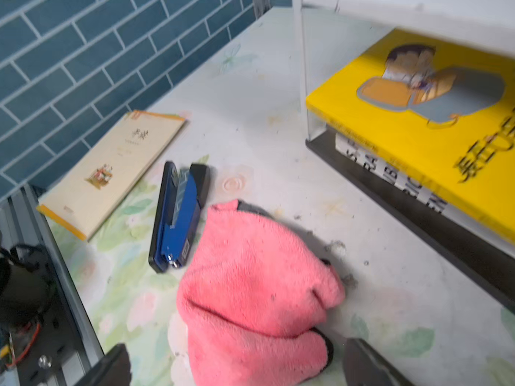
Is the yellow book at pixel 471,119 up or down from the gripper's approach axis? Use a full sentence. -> For pointing at the yellow book at pixel 471,119, the required vertical shift in the gripper's frame is up.
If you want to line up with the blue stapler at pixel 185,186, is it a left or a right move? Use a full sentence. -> Relative to the end effector, the blue stapler at pixel 185,186 falls on the left.
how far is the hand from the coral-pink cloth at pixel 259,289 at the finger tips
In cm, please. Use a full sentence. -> The distance separating the coral-pink cloth at pixel 259,289 from the fingertips is 12.5 cm.
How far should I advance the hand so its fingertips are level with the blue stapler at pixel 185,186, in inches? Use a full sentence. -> Looking down the gripper's axis, the fingertips are behind the blue stapler at pixel 185,186 by 9.8 in.
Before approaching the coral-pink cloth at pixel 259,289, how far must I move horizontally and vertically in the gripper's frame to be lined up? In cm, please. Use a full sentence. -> The alignment correction needed for the coral-pink cloth at pixel 259,289 in the tool frame is 2.3 cm right and 6.8 cm down.
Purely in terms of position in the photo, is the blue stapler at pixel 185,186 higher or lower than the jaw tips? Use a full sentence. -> In the photo, the blue stapler at pixel 185,186 appears higher than the jaw tips.
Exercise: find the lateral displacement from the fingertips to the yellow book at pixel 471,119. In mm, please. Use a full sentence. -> The lateral shift required before the jaws line up with the yellow book at pixel 471,119 is 185 mm right.
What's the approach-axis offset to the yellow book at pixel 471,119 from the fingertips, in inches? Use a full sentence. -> Along the tool axis, the yellow book at pixel 471,119 sits beyond the tool tip by 5.6 in.
